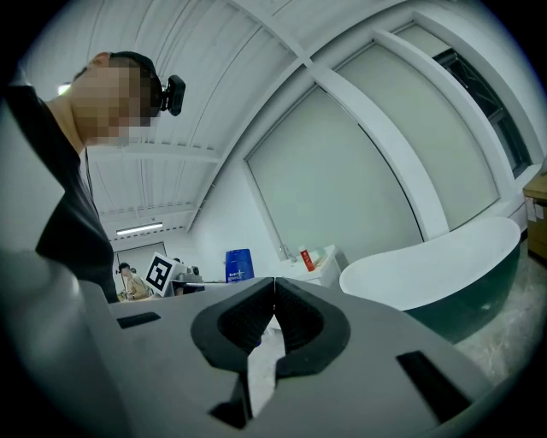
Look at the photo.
camera depth of point x=195, y=273 ... 0.25 m
point x=234, y=123 depth (from camera) ... 1.71 m
measured depth of point x=218, y=205 ... 2.69 m
deeper object, point x=159, y=210 vs point x=392, y=186 ... Point x=159, y=210
Euclidean distance point x=368, y=234 to point x=218, y=205 ... 2.72 m
camera depth of point x=218, y=248 ... 2.99 m
